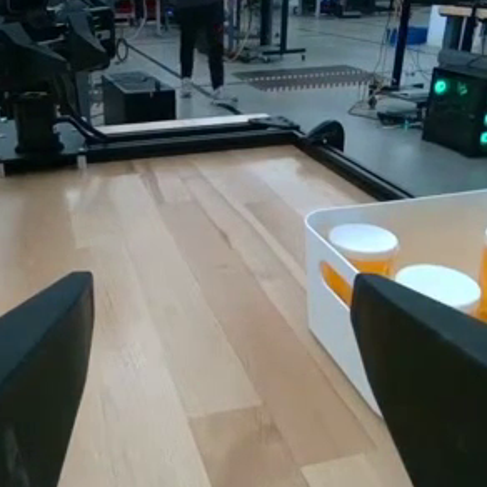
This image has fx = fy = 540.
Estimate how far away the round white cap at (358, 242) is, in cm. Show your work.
Physical size ≈ 4.3 cm
Edge pixels: (331, 242), (397, 242)
Apparent size = 397 - 331 = 66 px
Depth = focal length × physical size / apparent size = 540 × 4.3 / 66 = 35.2 cm
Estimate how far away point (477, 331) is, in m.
0.081
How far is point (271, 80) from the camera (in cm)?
419.4
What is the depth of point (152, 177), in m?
0.694
